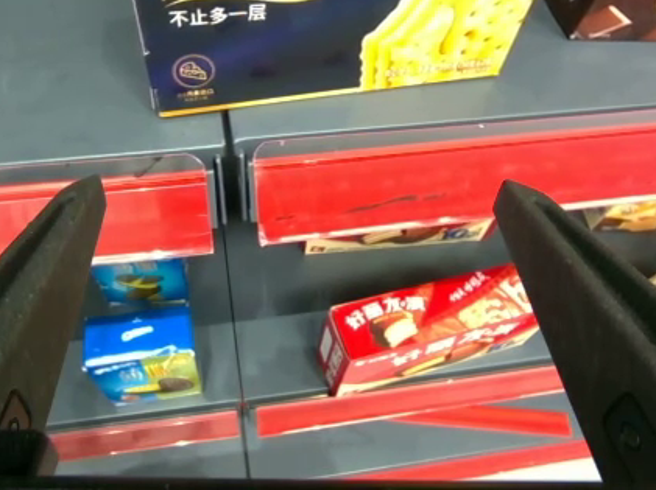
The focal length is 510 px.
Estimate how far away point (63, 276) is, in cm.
9.7
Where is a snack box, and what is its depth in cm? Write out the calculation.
Location: (292, 14)
Edge pixels: (139, 23), (521, 23)
Size in pixels = 521 − 139 = 382 px
True size ≈ 16.2 cm
Depth = focal length × true size ÷ size in pixels = 510 × 16.2 ÷ 382 = 21.6 cm
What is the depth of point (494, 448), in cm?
58.9
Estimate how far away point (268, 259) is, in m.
0.64
